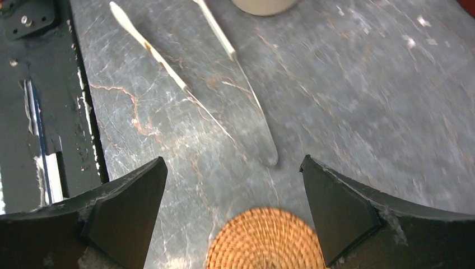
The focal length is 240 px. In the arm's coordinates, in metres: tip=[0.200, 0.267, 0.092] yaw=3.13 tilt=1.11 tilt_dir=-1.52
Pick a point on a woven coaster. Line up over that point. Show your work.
Woven coaster: pixel (265, 238)
Spot straight below the gripper: (246, 171)
Offset right in the image: about 0.017 m
Offset up in the image: about -0.059 m
Image right, in the arm's axes = (cos(yaw), sin(yaw)) = (cos(3.13), sin(3.13)) = (-1.000, 0.012)
Image up, in the arm's axes = (-sin(yaw), cos(yaw)) = (-0.012, -1.000)
Move = offset right * image right + offset up * image up = 0.017 * (-1.000, 0.012) + (-0.059) * (-0.012, -1.000) = (-0.016, 0.059) m
Goal = tip + move = (0.200, 0.267) + (-0.016, 0.059) = (0.184, 0.326) m
Distance to move = sqrt((-0.016)^2 + 0.059^2) = 0.061 m
Already lined up (within 0.02 m)? 0.061 >= 0.02, so no
